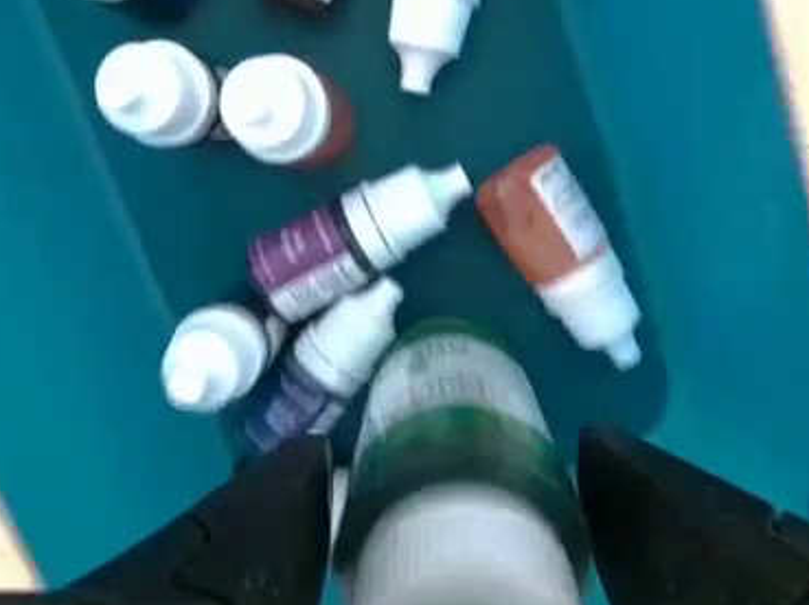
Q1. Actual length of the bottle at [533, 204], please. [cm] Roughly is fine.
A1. Approximately 5 cm

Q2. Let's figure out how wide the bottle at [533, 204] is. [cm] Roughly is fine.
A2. Approximately 2 cm

